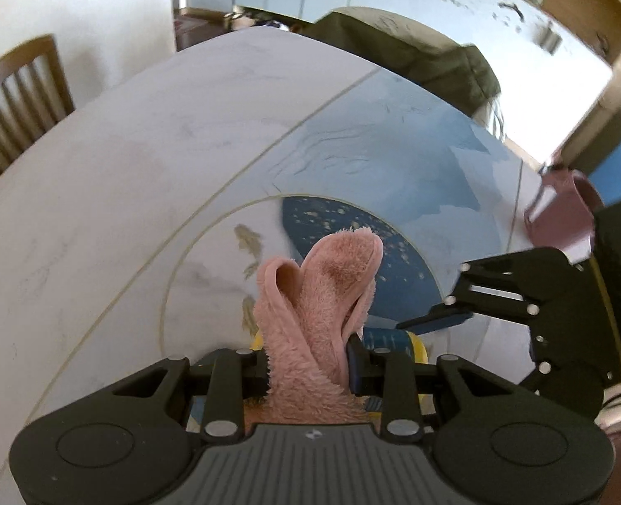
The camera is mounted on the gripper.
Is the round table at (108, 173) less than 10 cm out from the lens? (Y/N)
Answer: N.
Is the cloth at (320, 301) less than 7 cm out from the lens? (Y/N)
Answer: N.
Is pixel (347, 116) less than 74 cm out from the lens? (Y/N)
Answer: Y.
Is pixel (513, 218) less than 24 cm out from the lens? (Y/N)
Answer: N.
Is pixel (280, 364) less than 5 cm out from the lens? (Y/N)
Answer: N.
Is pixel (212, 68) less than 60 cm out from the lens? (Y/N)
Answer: Y.
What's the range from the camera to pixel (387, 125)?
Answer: About 38.3 cm.
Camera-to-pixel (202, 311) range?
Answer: About 23.4 cm.
